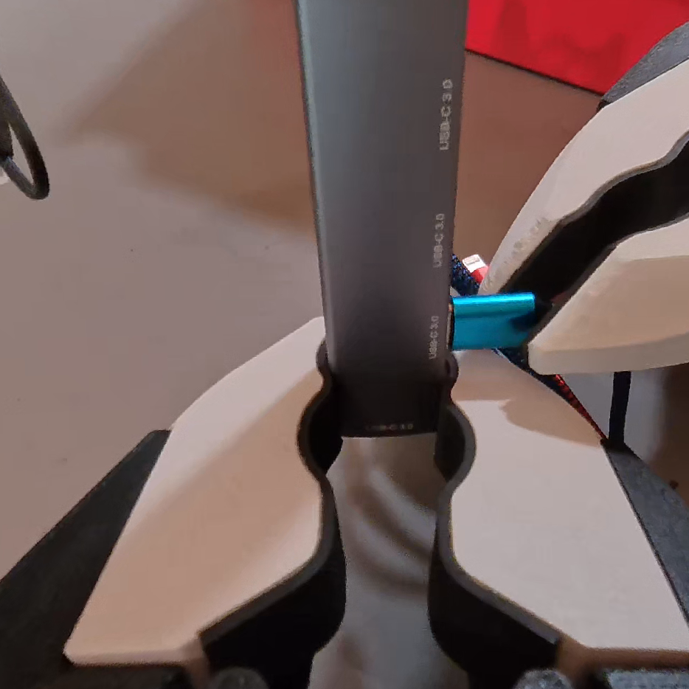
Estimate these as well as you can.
depth to pixel (234,471) = 88 millimetres.
depth to pixel (305,411) = 99 millimetres.
depth to pixel (668,171) = 108 millimetres.
depth to pixel (604,686) = 57 millimetres.
depth to pixel (383,487) = 176 millimetres.
depth to pixel (77,634) = 67 millimetres.
pixel (153,2) z distance from camera = 304 millimetres.
